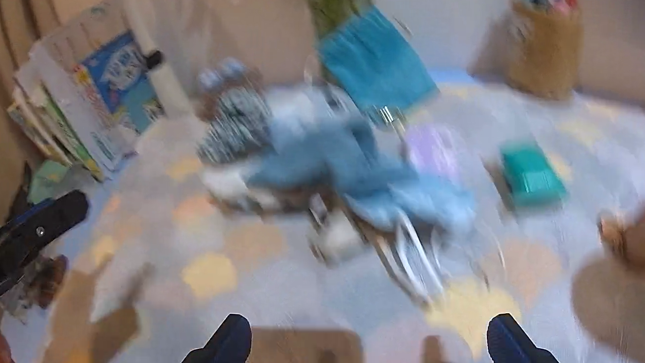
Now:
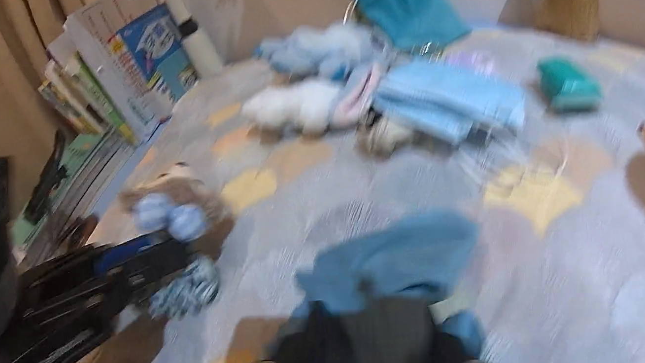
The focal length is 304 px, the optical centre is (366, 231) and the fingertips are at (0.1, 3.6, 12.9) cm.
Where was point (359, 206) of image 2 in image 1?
[307, 316]
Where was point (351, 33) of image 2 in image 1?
[309, 100]
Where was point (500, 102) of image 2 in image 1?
[450, 211]
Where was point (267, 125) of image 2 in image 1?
[224, 199]
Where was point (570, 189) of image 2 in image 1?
[512, 303]
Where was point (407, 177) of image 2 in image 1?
[353, 283]
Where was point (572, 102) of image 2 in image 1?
[532, 198]
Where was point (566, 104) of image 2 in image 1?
[525, 199]
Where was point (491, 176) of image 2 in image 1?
[434, 288]
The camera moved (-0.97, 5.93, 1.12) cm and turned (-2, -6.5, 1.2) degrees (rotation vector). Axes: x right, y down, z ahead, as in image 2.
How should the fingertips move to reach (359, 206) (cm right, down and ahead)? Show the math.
Match in image 1: (307, 316)
Lens distortion: small
With the camera's turn undone = (307, 316) rotated by (2, 6.5, -1.2) degrees = (344, 304)
Shift in y = 304 - 206 = 98 px
Pixels from centre = 304 - 231 = 73 px
Depth = (focal length * move down - pixels from centre * move ahead) / shift = (304 * 5.93 - 73 * 1.12) / 98 = (1802.72 - 81.76) / 98 = 1720.96 / 98 = 17.6 cm
Right of the camera = (x - centre x) * depth / focal length = (359 - 366) * 17.6 / 304 = -0.4 cm
Down from the camera = (y - centre y) * depth / focal length = (206 - 231) * 17.6 / 304 = -1.4 cm
From the fingertips = (right, down, depth) - fingertips = (-0.4, -1.4, 17.6) - (0.1, 3.6, 12.9) = (-0.5, -5.0, 4.7) cm
Would closing now pinch that exact spot? no
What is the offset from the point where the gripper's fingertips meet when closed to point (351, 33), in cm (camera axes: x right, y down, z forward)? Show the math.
Match in image 1: (309, 100)
Lens distortion: too large to triangulate
Depth ~ 22.7 cm
Right of the camera ~ -1.4 cm
Down from the camera ~ -17.5 cm
From the fingertips = (right, down, depth) - fingertips = (-1.4, -17.5, 22.7) - (0.1, 3.6, 12.9) = (-1.5, -21.1, 9.8) cm
Would closing now pinch that exact spot? no
